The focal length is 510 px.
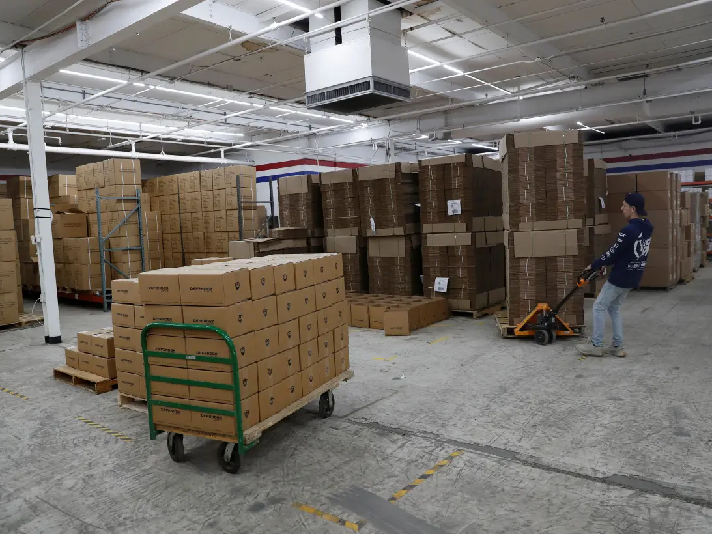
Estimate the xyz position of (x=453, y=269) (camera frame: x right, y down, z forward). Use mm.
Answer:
(1583, 37, 8295)

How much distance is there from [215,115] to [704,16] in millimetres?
11267

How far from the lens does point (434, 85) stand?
11.9 meters

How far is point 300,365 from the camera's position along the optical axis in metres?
3.95

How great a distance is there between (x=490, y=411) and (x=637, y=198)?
296 cm

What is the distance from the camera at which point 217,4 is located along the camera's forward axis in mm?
7288

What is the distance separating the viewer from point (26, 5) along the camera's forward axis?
6595 mm

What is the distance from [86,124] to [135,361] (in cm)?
1050

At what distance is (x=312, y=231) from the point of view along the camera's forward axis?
9832 mm

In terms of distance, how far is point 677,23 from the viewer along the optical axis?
8.62 metres

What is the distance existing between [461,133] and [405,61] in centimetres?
756

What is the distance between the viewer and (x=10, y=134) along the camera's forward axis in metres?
12.4

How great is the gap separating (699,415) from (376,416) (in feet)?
8.44

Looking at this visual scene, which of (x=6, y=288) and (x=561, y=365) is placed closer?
(x=561, y=365)

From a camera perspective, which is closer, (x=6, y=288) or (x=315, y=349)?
(x=315, y=349)

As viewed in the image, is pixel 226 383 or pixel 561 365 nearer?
pixel 226 383

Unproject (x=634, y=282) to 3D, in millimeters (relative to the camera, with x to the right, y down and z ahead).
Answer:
(2997, 165, 5423)

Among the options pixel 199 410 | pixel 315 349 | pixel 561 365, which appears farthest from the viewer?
pixel 561 365

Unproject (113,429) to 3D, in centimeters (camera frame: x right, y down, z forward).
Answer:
(-207, 139, 443)

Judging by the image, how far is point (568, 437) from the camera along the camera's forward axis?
146 inches

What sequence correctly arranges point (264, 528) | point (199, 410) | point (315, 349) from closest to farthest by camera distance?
1. point (264, 528)
2. point (199, 410)
3. point (315, 349)

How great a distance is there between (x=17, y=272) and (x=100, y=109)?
14.3ft

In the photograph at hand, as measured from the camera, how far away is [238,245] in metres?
8.07
